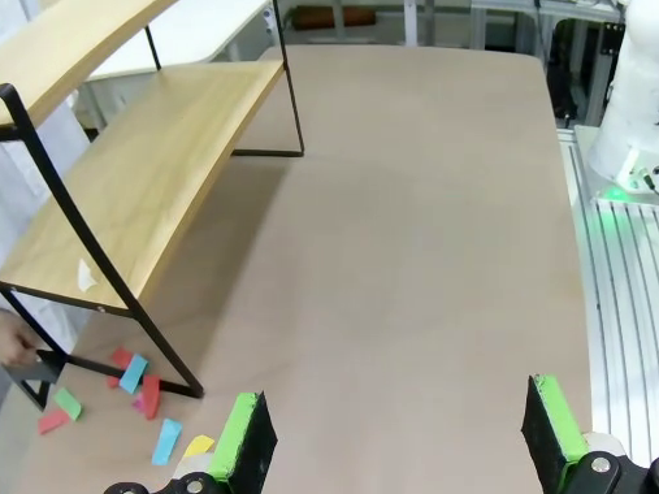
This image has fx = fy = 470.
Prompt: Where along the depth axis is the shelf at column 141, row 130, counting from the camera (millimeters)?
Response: The camera is 529 mm from the shelf at column 141, row 130.

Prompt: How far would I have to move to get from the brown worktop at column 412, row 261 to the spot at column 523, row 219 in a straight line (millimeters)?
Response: They're about 162 mm apart.

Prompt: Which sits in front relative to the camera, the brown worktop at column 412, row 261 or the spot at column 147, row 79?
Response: Closer: the brown worktop at column 412, row 261

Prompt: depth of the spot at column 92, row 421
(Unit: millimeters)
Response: Approximately 459 mm.

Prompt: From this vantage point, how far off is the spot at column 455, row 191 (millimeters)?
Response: Somewhere near 624 mm.

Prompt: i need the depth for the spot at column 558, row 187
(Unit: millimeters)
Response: About 605 mm from the camera.

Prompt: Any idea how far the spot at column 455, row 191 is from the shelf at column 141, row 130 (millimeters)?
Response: About 415 mm.

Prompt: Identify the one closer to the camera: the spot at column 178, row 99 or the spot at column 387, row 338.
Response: Pretty sure it's the spot at column 387, row 338.

